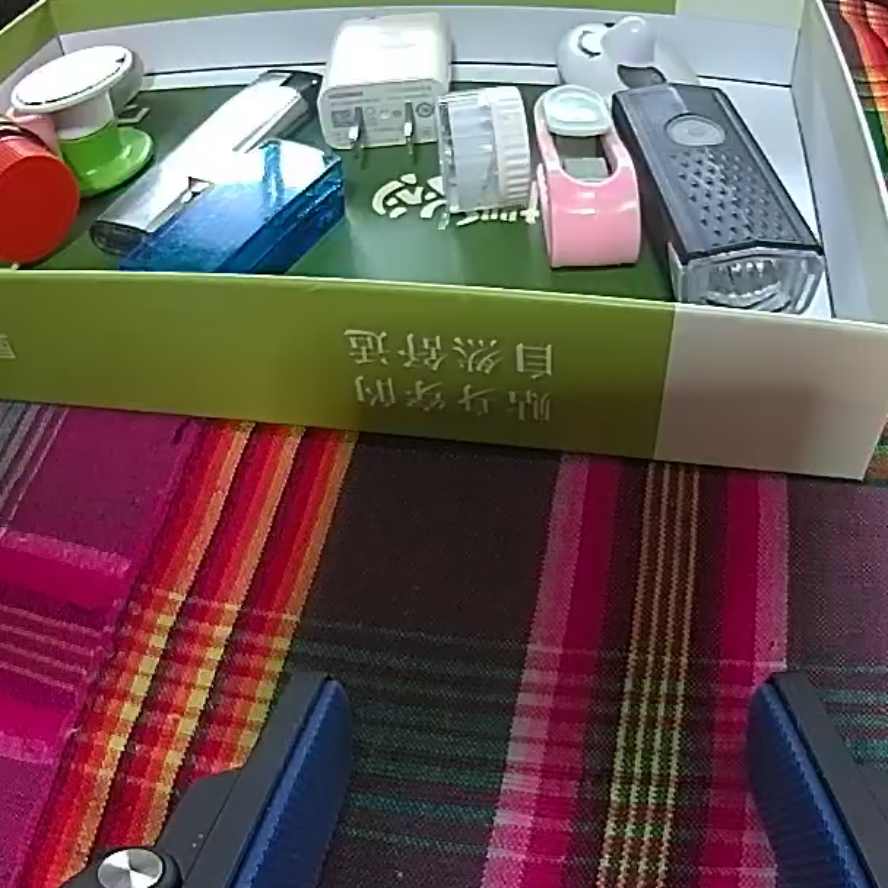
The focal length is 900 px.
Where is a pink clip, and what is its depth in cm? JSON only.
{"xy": [583, 190], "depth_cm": 16.7}
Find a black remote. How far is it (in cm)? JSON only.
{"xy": [717, 206], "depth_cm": 16.0}
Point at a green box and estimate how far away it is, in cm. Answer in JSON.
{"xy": [314, 352], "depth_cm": 14.0}
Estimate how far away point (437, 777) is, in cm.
12.0
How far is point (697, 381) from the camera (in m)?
0.136
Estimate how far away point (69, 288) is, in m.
0.135
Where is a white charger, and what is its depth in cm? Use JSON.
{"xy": [389, 72], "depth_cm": 20.3}
